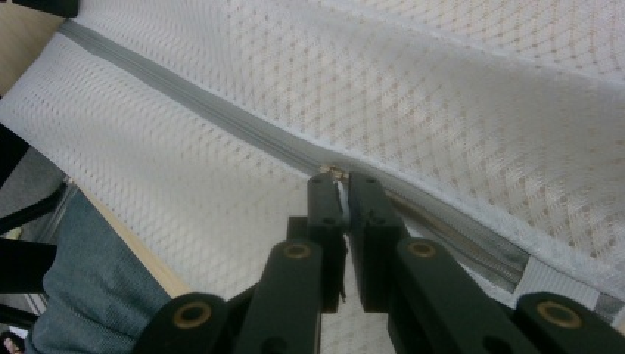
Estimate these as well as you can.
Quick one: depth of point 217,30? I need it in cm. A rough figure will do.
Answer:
approx. 20 cm
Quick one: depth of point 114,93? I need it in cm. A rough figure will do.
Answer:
approx. 22 cm
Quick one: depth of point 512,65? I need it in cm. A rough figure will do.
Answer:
approx. 12 cm
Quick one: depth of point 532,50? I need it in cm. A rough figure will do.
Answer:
approx. 12 cm
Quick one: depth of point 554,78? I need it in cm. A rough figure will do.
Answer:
approx. 11 cm
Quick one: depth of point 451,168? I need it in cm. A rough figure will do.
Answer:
approx. 12 cm
